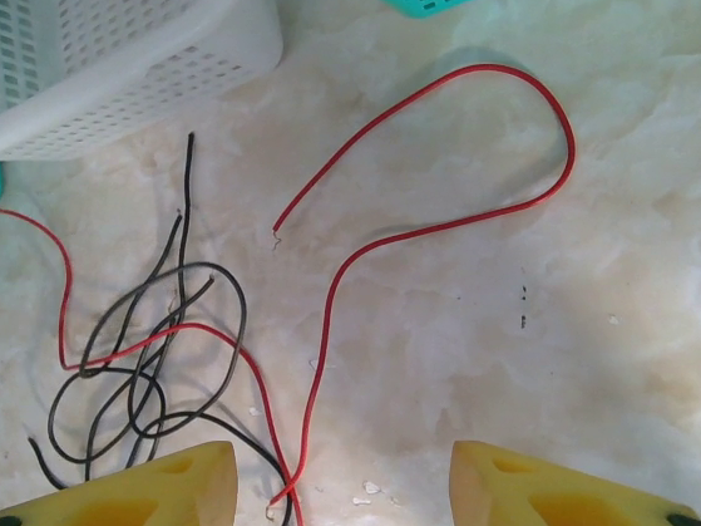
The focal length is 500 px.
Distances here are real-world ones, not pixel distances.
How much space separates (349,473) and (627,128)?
22.6 centimetres

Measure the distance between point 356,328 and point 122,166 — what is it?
0.212 metres

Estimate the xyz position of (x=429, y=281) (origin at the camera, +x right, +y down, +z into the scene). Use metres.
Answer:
(0.042, 0.010, 0.264)

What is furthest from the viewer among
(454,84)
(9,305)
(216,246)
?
(9,305)

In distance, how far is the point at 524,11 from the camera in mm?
259

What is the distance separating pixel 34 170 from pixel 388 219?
29.8 cm

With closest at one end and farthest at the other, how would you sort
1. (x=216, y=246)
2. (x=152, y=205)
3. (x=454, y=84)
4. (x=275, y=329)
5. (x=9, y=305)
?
(x=454, y=84), (x=275, y=329), (x=216, y=246), (x=152, y=205), (x=9, y=305)

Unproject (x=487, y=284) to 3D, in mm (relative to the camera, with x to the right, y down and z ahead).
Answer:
(70, 11, 253)

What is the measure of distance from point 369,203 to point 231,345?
122 millimetres

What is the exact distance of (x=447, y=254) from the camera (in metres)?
0.262

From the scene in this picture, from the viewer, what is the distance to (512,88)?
25.8cm

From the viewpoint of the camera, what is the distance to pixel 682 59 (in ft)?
0.759

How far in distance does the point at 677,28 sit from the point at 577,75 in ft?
0.148

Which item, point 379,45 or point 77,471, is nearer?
point 379,45

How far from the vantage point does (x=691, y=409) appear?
0.216 metres

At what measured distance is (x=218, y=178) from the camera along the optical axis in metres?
0.320

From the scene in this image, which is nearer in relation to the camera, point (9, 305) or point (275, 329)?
point (275, 329)

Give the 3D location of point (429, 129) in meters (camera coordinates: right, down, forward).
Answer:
(0.043, -0.072, 0.272)

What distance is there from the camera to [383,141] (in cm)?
28.1

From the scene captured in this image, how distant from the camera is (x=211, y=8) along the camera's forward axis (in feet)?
0.661

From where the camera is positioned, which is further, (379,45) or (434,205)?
(379,45)

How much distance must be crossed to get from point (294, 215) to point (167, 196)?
0.326 ft

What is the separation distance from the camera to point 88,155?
36.5cm
